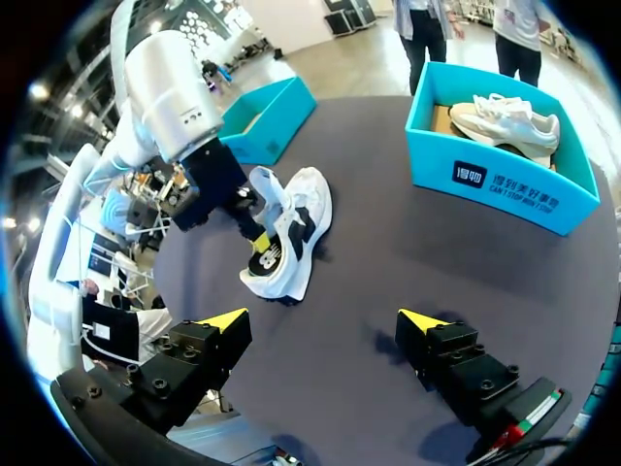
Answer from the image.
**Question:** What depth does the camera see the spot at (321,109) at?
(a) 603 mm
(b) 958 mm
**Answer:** a

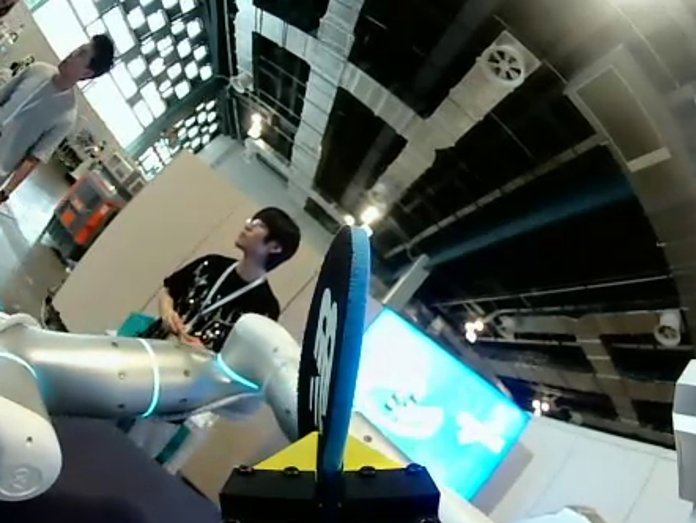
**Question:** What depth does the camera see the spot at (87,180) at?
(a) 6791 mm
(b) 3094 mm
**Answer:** b

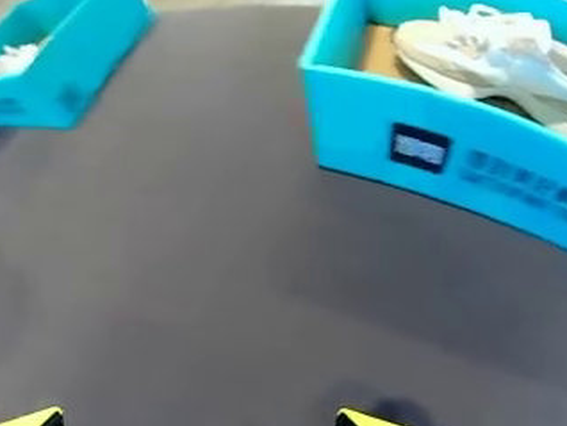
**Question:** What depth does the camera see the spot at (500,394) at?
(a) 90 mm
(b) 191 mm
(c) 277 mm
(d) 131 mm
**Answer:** c

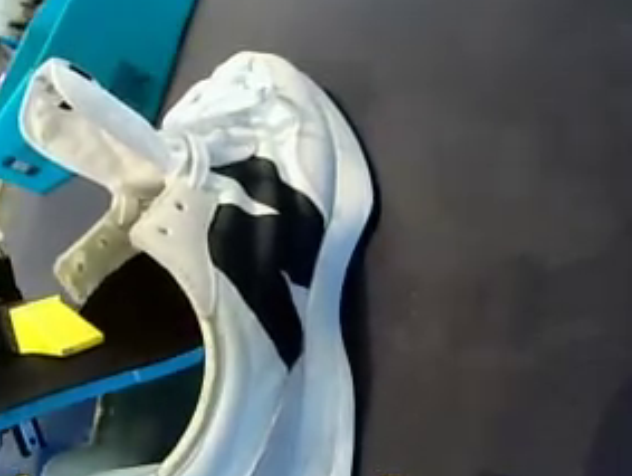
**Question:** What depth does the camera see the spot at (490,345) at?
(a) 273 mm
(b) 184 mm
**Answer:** b

